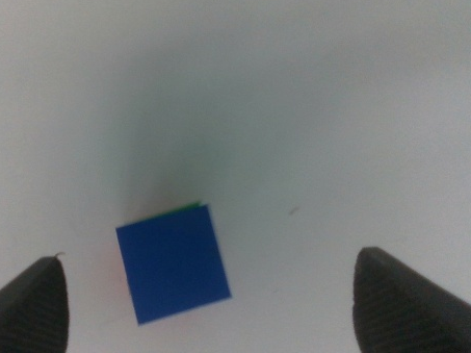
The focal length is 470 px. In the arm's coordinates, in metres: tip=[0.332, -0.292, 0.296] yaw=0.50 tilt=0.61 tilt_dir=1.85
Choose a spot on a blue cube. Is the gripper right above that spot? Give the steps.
Blue cube: at (173, 265)
Where the gripper would land: (174, 274)
Error right in the picture ≈ -0.001 m
Error up in the picture ≈ 0.005 m
Picture right, in the arm's axes = (cos(yaw), sin(yaw)) = (cos(0.50), sin(0.50)) = (0.878, 0.479)
Picture up, in the arm's axes = (-sin(yaw), cos(yaw)) = (-0.479, 0.878)
Move = error right × picture right + error up × picture up = -0.001 × (0.878, 0.479) + 0.005 × (-0.479, 0.878) = (-0.003, 0.004) m
Target = tip + move = (0.332, -0.292) + (-0.003, 0.004) = (0.329, -0.288) m
Length of the move = √((-0.003)² + 0.004²) = 0.005 m
Lined up (within 0.02 m)? 0.005 < 0.02, so yes
